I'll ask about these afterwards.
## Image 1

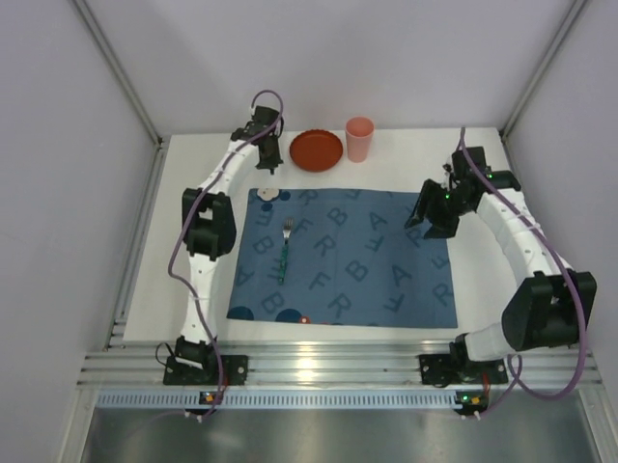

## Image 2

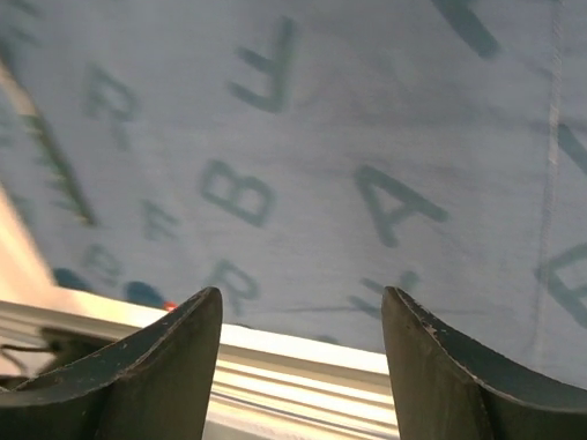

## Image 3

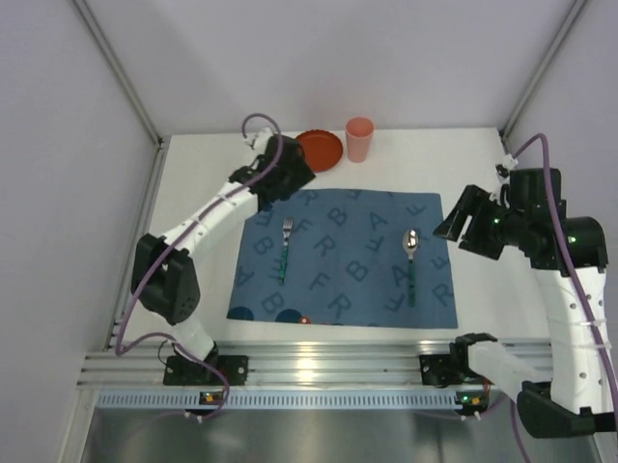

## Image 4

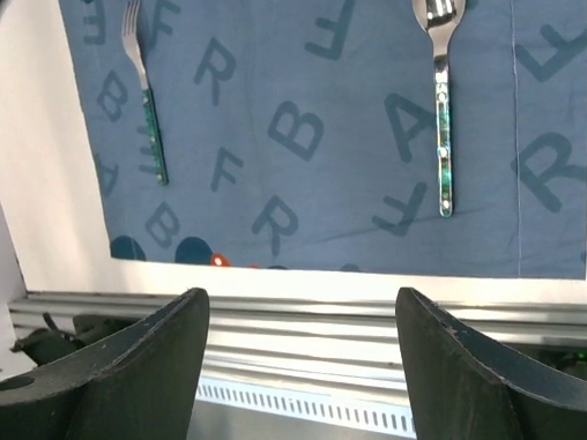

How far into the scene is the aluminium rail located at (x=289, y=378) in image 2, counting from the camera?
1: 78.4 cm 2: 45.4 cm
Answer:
2
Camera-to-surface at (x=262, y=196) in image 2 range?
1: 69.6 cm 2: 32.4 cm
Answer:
2
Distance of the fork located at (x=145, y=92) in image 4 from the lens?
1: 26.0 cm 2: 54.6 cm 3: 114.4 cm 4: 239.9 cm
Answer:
2
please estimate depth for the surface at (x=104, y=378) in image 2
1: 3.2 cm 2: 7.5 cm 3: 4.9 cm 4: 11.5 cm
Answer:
2
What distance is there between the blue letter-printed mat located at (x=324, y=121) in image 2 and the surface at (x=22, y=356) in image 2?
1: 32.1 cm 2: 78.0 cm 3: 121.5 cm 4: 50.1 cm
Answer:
2
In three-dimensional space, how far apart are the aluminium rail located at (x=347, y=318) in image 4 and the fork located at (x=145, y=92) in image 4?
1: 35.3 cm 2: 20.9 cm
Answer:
1
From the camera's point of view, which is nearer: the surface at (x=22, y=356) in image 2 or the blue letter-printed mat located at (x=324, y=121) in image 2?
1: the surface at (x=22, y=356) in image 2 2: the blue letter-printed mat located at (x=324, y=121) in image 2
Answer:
2
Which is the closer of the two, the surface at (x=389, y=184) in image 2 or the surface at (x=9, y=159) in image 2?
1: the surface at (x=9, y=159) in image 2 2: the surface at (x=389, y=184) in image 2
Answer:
2
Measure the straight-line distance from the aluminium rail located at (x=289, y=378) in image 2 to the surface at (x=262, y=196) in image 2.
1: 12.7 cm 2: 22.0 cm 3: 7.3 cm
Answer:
2
